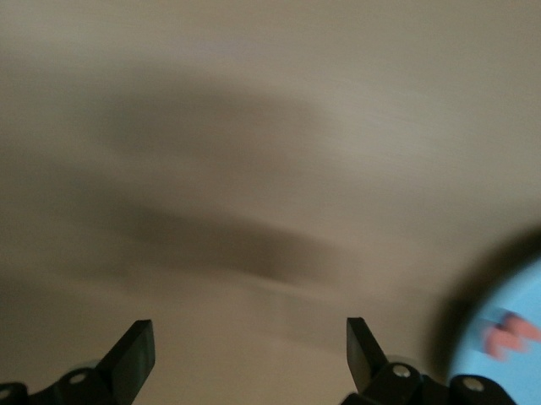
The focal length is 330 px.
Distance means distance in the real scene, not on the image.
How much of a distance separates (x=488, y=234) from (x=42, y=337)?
1.015 ft

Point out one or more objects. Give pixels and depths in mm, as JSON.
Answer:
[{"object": "blue plate", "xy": [507, 363], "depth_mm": 221}]

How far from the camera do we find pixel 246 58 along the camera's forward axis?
7.19 inches

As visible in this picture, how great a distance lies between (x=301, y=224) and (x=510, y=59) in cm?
14.9

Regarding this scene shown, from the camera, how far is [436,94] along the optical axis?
0.185 metres

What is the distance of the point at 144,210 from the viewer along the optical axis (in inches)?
8.10

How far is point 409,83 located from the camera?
0.184 metres

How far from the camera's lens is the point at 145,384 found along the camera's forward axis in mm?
239

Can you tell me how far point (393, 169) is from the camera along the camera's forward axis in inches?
7.71

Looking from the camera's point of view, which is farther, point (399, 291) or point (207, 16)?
point (399, 291)

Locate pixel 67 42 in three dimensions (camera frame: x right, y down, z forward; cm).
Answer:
(-11.6, -9.1, 18.3)

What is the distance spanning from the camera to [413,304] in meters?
0.217

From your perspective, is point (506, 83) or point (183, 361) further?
point (183, 361)

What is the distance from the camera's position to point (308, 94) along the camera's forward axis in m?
0.186

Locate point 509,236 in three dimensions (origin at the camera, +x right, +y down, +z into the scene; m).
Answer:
(0.149, 0.021, 0.203)

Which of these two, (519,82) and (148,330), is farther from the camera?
(519,82)

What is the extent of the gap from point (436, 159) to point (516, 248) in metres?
0.080

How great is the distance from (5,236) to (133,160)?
103 millimetres
